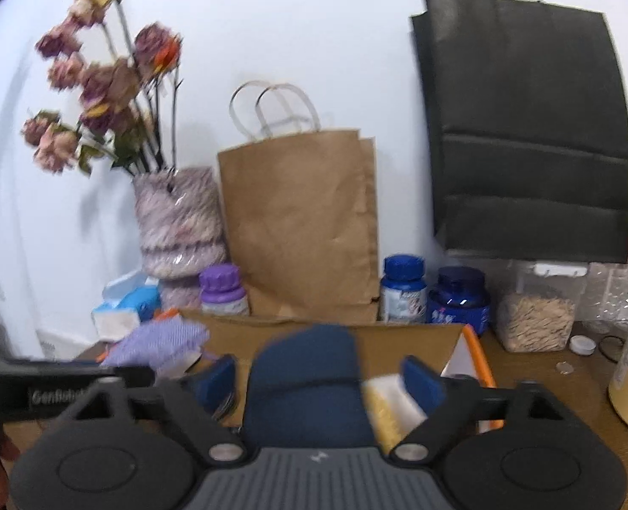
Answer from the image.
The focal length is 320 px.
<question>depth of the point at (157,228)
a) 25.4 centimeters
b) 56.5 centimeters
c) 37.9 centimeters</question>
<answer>c</answer>
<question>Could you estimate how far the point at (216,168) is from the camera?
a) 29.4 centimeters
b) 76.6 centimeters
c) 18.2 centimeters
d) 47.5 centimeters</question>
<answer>d</answer>
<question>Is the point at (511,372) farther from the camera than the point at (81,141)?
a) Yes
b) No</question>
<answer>b</answer>
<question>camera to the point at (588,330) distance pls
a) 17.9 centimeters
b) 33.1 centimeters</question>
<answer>b</answer>
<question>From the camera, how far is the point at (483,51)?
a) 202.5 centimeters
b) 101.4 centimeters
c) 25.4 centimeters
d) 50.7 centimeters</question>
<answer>c</answer>
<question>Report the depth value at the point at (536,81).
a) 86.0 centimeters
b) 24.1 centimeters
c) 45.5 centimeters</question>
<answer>b</answer>
